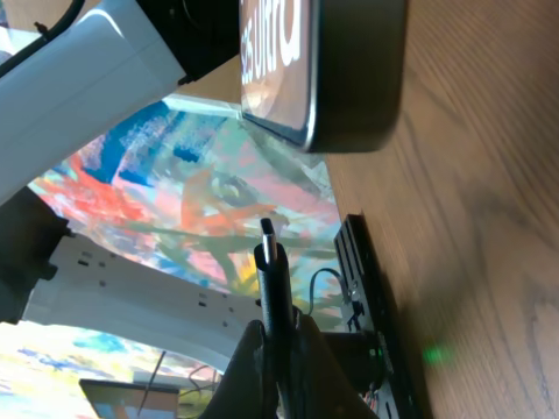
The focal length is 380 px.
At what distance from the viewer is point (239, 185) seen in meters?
0.979

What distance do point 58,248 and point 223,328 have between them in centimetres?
14.9

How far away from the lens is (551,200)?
258 mm

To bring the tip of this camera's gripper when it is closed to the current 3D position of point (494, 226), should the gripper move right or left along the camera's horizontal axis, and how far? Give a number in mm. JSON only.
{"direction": "right", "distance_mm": 174}

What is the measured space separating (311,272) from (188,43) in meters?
1.105

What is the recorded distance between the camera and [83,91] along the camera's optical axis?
0.206 meters

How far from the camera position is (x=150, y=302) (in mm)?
309

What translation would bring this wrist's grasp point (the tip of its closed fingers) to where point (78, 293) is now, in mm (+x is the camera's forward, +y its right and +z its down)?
(188, -151, 30)

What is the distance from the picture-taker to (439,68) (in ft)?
1.310

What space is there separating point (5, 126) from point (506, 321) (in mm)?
359

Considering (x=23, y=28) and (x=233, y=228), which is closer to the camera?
(x=23, y=28)

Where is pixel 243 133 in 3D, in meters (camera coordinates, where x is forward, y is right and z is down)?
(0.874, -0.083, -0.177)

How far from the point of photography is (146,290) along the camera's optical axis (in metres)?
0.311

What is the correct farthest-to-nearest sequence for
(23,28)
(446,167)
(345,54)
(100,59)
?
(23,28), (446,167), (100,59), (345,54)

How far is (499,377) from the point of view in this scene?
28.4cm

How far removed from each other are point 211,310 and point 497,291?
0.765 feet

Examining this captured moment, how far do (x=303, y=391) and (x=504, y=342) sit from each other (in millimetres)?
280

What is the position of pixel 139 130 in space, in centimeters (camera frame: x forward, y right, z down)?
(86.1, -32.4, -18.1)

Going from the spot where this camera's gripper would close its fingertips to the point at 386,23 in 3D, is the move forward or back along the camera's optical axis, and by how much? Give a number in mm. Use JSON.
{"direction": "back", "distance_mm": 43}

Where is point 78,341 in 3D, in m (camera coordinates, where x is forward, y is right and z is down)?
(1.501, -0.813, 0.535)

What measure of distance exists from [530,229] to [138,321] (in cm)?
30.5

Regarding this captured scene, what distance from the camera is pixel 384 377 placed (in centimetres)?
38.7

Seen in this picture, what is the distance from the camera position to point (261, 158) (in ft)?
3.035

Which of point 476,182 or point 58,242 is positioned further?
point 476,182

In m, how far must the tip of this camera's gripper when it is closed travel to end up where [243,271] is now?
1.157

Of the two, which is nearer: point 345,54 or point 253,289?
point 345,54

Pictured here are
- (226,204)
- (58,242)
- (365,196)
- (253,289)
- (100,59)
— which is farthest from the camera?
(253,289)
